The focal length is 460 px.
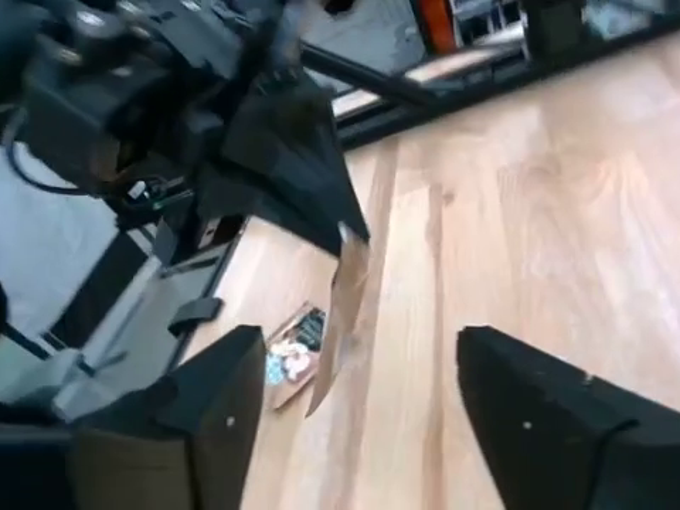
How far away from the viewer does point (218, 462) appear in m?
0.071

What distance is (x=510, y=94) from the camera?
0.482 meters

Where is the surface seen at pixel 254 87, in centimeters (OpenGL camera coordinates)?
(-3.6, 7.1, -19.3)

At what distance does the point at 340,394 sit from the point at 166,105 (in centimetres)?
20.0

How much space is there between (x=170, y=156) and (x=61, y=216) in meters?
2.322

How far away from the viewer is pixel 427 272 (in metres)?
0.343

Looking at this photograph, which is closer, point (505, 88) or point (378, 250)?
point (378, 250)

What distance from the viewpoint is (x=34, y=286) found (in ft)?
6.502

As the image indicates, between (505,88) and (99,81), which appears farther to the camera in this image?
(505,88)

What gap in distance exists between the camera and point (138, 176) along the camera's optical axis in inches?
7.85

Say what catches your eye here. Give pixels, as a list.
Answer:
- held sachet (343,319)

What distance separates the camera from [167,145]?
0.202 meters

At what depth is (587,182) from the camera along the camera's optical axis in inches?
13.33

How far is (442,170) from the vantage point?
1.425ft

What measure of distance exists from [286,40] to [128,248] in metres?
2.533

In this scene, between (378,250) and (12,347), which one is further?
(12,347)

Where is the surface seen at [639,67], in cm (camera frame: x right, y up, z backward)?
(26.2, 16.5, -41.4)

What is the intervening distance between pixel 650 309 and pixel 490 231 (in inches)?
4.72
